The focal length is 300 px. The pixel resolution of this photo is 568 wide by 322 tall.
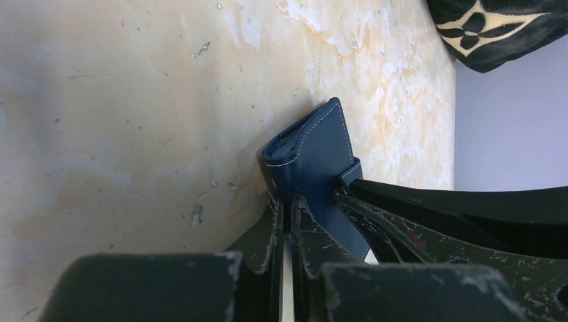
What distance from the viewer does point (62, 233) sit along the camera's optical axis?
83mm

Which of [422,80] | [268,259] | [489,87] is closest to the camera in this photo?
[268,259]

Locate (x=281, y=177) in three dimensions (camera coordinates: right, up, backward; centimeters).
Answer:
(-0.1, -0.7, -13.8)

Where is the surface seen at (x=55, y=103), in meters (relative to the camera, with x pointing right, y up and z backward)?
(-0.062, 0.016, -0.081)

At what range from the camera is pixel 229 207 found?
5.14 inches

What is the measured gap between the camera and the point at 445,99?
49.8cm

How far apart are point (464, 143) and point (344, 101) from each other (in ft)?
1.768

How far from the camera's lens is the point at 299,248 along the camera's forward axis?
8.2cm

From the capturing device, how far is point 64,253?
0.273ft

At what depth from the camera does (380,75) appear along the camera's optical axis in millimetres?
264

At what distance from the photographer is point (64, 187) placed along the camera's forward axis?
0.083 meters

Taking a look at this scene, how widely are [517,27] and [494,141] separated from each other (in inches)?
10.82

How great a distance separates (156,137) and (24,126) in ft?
0.116

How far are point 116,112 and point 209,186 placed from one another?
1.75 inches

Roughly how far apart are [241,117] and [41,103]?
0.236 feet

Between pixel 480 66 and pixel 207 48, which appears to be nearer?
pixel 207 48

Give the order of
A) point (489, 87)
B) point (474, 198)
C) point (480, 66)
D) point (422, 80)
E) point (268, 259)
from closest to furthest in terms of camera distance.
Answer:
point (268, 259) < point (474, 198) < point (422, 80) < point (480, 66) < point (489, 87)

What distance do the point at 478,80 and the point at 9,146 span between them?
724mm

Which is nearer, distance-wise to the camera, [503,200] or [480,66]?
[503,200]

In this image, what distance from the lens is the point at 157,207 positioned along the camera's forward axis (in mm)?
104

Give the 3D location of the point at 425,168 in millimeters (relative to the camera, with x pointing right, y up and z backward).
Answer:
(192, -11, -402)

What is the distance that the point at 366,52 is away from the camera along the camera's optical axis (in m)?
0.239
